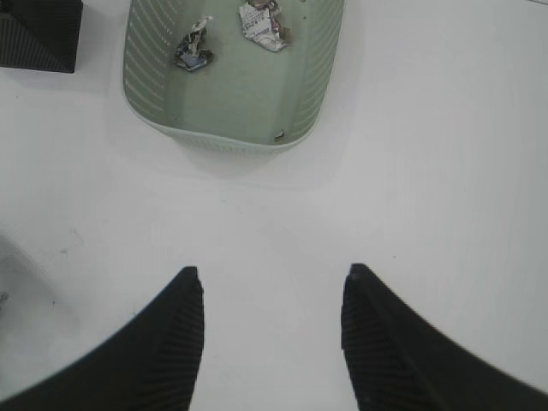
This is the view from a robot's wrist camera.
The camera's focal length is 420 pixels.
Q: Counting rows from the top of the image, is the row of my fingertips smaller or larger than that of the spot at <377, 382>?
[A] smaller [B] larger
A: A
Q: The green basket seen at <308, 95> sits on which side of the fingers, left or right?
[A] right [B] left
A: A
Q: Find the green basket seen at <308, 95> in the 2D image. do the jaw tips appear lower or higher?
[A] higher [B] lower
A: B
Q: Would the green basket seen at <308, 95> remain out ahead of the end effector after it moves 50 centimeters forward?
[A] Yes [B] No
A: B
